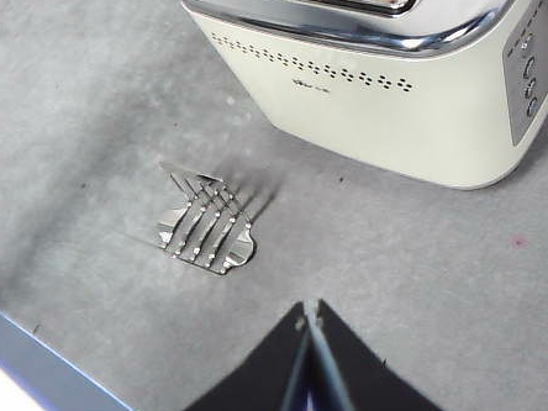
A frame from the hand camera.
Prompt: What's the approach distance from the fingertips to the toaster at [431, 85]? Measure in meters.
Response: 0.226 m

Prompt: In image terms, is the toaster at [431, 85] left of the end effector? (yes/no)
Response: No

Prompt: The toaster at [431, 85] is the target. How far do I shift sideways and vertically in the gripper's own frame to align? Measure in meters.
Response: 0.070 m to the right; 0.021 m up

